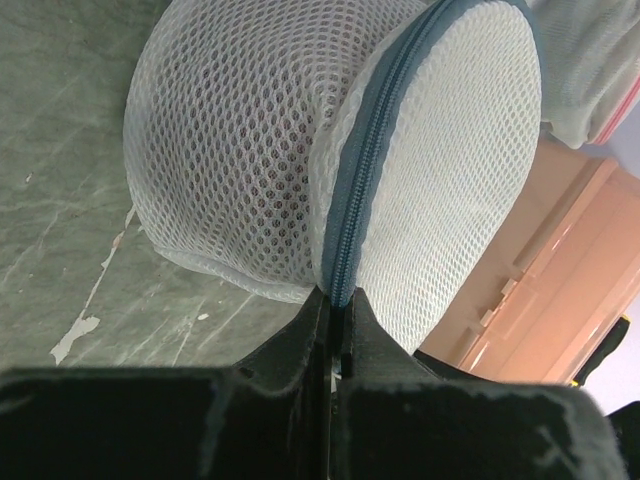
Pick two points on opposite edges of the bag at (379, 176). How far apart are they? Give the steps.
Physical span ≈ 19.0 cm
Opposite edges: (127, 176), (525, 176)
Span in the image = 525 − 127 = 398 px
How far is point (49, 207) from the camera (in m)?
0.189
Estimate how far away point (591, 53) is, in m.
0.332
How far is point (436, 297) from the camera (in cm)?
22.4
